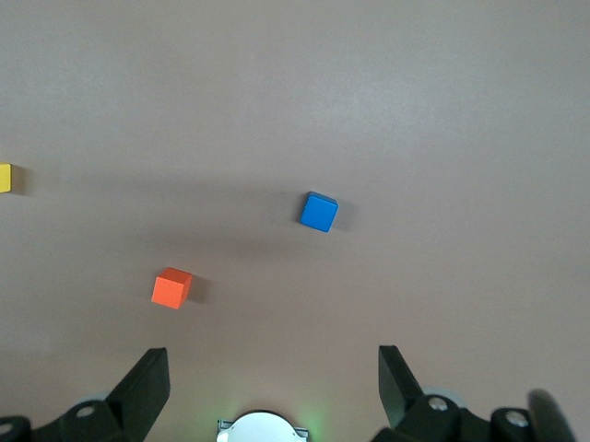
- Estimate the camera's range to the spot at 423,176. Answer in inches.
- Approximately 23.8 in.
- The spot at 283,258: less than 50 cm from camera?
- No.
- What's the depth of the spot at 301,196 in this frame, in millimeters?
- Approximately 621 mm.
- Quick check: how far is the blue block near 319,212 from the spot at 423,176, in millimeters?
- Approximately 192 mm.
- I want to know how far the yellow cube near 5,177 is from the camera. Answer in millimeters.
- Approximately 616 mm.
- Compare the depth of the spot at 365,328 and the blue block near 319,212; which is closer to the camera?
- The blue block near 319,212.
